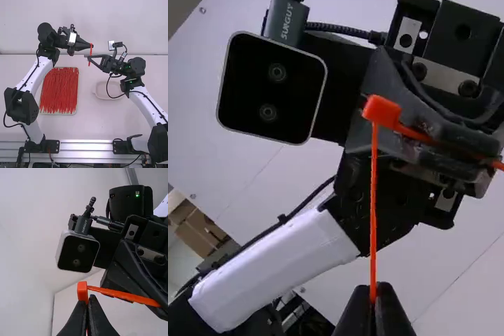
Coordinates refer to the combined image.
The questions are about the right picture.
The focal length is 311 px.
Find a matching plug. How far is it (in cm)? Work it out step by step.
Location: (285, 9)
Edges: (267, 10), (305, 23)
Apparent size = sqrt((305 - 267)^2 + (23 - 10)^2) = 40 px
Actual size ≈ 1.7 cm
Depth = focal length * actual size / apparent size = 311 * 1.7 / 40 = 13.2 cm
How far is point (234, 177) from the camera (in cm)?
82.8
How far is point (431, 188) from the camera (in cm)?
16.3
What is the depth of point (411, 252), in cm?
86.5
